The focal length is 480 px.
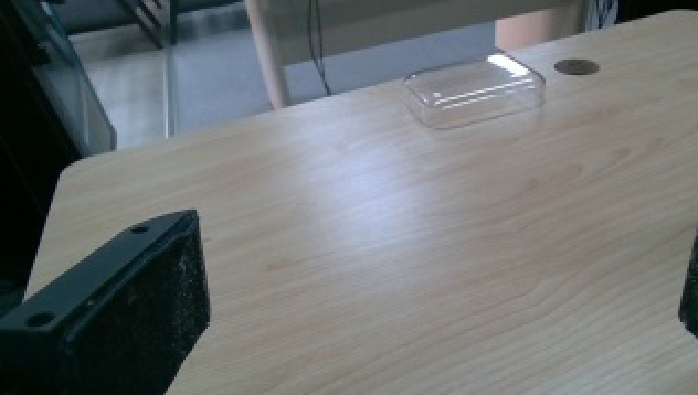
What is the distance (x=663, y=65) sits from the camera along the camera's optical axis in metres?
0.493

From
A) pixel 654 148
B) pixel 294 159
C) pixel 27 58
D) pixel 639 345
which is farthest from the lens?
pixel 27 58

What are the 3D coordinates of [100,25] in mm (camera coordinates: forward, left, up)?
(3129, 1513, 1053)

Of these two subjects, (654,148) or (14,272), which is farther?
(14,272)

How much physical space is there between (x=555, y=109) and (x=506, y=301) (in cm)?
25.3

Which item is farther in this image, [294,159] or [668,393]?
[294,159]

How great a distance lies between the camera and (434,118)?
0.473 metres

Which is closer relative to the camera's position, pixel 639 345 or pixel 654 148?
pixel 639 345

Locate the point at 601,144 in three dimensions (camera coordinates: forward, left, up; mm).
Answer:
(395, -217, 46)

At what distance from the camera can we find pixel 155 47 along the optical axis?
3147mm

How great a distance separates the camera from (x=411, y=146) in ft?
1.442

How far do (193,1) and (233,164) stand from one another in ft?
10.281

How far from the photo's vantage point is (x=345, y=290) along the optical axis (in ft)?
1.019

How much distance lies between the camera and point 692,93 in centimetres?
43.8

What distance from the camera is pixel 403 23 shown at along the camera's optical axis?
161.0cm

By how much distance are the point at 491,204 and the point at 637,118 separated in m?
0.186

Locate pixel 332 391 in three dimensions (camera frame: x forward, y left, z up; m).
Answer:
(0.252, 0.008, -0.104)

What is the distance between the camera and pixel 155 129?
217.7 centimetres

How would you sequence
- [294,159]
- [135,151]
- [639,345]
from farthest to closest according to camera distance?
[135,151], [294,159], [639,345]

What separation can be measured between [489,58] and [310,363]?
405 mm

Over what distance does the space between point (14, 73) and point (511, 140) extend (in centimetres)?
128.0

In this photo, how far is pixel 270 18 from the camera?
1536 mm

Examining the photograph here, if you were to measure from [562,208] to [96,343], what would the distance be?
0.334 metres
